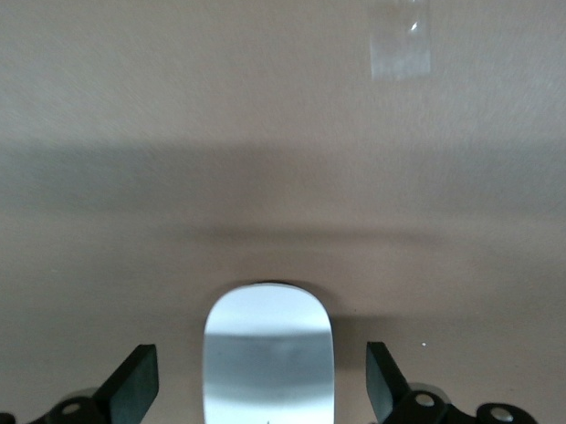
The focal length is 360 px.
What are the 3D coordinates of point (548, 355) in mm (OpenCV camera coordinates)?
(126, 68, 165)

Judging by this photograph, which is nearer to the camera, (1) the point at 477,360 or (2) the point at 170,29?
(2) the point at 170,29

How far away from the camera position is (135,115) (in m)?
0.152

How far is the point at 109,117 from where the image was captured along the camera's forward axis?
15.2 cm

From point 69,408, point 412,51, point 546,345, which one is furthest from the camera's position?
point 546,345

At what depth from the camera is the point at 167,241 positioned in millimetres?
162

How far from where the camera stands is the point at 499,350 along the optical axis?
0.166 metres

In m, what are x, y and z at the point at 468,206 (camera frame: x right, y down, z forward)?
(0.081, -0.002, 0.153)

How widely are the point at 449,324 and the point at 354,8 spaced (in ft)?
0.474

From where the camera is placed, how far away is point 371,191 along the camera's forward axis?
0.154m

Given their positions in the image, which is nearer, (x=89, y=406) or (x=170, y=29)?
(x=89, y=406)

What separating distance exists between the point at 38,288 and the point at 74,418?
0.095 meters

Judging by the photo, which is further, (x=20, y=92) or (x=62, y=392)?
(x=62, y=392)

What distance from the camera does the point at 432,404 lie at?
10.0 cm

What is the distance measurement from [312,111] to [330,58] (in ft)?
0.072

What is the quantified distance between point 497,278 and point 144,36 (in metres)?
0.186

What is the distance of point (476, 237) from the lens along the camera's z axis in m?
0.156

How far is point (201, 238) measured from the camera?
16.1 centimetres

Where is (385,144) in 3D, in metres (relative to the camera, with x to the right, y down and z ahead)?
(0.043, -0.029, 0.150)

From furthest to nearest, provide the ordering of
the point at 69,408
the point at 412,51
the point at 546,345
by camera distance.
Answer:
the point at 546,345
the point at 412,51
the point at 69,408

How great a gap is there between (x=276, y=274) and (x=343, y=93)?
85 mm

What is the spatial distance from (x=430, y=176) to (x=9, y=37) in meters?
0.186

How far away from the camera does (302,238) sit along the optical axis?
15.9 cm
